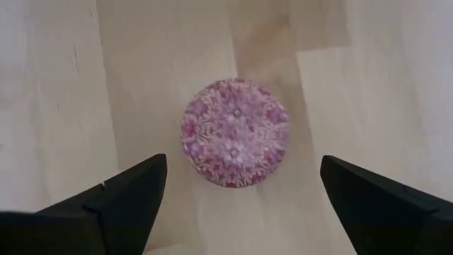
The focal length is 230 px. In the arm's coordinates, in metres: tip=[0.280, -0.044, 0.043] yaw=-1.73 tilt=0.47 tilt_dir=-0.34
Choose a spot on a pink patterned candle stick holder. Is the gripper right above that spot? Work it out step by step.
Pink patterned candle stick holder: pixel (235, 133)
Where the gripper would land: (240, 163)
Error right in the image: about -0.003 m
Error up in the image: about 0.017 m
Image right, in the arm's axes = (cos(yaw), sin(yaw)) = (cos(-1.73), sin(-1.73)) = (-0.159, -0.987)
Image up, in the arm's axes = (-sin(yaw), cos(yaw)) = (0.987, -0.159)
Move = error right * image right + error up * image up = -0.003 * (-0.159, -0.987) + 0.017 * (0.987, -0.159) = (0.017, 0.000) m
Goal = tip + move = (0.280, -0.044) + (0.017, 0.000) = (0.297, -0.044) m
Distance to move = sqrt(0.017^2 + 0.000^2) = 0.017 m
Lined up (within 0.02 m)? 0.017 < 0.02, so yes
